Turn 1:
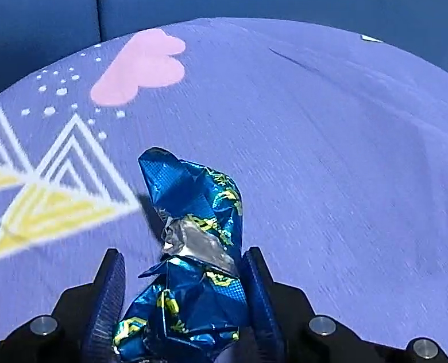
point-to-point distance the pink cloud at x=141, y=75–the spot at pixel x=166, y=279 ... 5.7 inches
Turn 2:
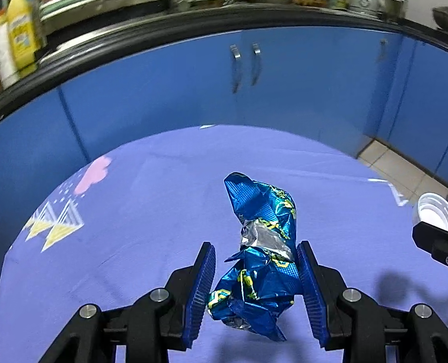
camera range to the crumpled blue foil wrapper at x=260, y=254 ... 3.8 inches
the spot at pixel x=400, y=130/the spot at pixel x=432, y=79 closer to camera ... The spot at pixel x=432, y=79
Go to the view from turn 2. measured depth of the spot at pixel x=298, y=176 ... 12.4 inches
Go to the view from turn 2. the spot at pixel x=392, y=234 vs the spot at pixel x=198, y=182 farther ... The spot at pixel x=198, y=182
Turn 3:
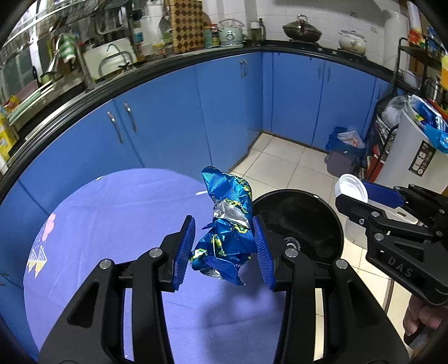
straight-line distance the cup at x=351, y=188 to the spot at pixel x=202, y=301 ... 8.4 inches
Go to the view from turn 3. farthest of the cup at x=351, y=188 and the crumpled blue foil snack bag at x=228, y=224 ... The cup
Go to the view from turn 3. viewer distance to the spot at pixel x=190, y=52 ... 34.3 inches
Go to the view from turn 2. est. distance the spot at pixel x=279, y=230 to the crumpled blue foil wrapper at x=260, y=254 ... 0.7 inches
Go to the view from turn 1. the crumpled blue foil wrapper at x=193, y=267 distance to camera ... 3.9 inches
